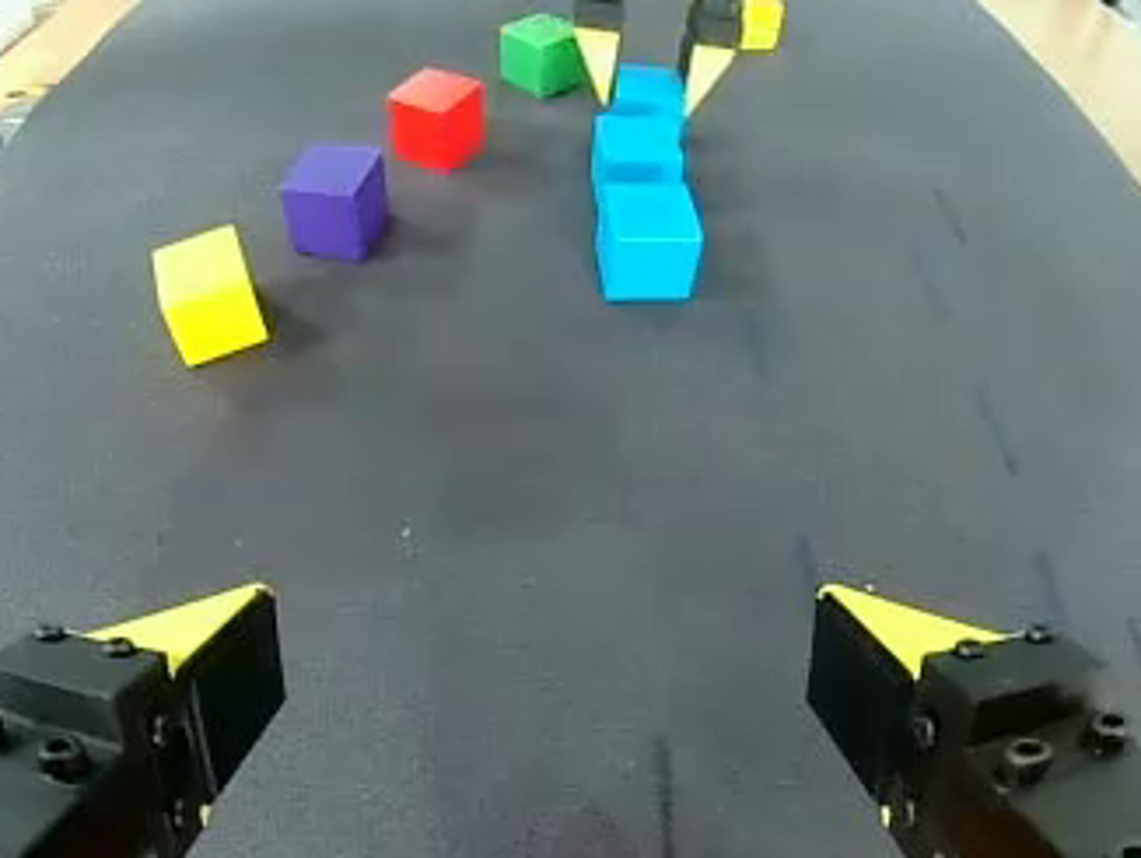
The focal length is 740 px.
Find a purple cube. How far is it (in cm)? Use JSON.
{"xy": [334, 187], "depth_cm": 24.4}
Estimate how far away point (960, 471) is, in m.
0.215
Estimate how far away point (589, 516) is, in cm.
20.2
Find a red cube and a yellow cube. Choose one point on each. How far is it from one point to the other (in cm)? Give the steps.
Red cube: at (435, 110), depth ≈ 28.2 cm
Yellow cube: at (204, 278), depth ≈ 21.2 cm
Offset in the image plane ≈ 9.4 cm
Depth offset = 28.2 - 21.2 = 7.0 cm
Total distance = √(offset in the image plane² + depth offset²) = √(9.4² + 7.0²) = 11.7 cm
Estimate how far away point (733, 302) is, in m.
0.261
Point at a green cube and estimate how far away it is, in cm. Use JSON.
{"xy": [544, 64], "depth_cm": 33.4}
